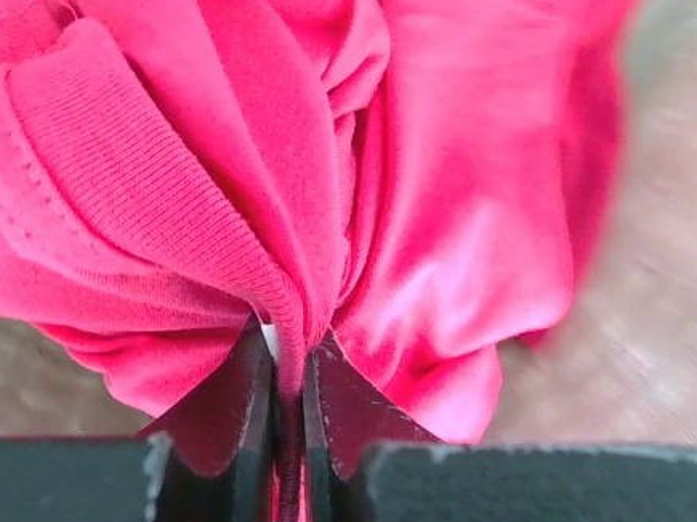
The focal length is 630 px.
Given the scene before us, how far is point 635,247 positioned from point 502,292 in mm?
50

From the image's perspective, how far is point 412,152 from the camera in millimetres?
174

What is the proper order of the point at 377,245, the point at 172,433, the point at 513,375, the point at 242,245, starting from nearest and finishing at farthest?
the point at 172,433 < the point at 242,245 < the point at 377,245 < the point at 513,375

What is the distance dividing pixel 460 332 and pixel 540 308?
0.090 ft

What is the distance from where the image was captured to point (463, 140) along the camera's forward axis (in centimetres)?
18.7

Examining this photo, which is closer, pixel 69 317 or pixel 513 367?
pixel 69 317

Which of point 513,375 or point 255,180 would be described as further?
point 513,375

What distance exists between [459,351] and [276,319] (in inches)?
3.51

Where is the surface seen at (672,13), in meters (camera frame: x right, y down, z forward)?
(0.125, -0.096, 0.249)

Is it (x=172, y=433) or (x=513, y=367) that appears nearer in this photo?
(x=172, y=433)

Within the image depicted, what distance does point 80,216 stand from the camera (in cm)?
10.0

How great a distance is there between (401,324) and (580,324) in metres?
0.063

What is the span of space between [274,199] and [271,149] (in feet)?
0.041

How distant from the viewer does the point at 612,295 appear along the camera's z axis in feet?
0.651

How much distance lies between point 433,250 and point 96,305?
0.092 metres

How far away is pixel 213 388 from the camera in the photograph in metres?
0.094

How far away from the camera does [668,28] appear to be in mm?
247

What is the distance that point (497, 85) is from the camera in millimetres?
197

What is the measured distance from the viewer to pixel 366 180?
16.9cm

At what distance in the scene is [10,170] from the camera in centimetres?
10.0

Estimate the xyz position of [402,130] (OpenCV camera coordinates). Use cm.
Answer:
(1.5, -3.6, 17.3)

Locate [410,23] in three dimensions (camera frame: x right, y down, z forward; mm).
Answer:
(18, -68, 179)

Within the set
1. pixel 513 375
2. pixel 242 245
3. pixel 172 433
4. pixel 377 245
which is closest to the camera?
pixel 172 433
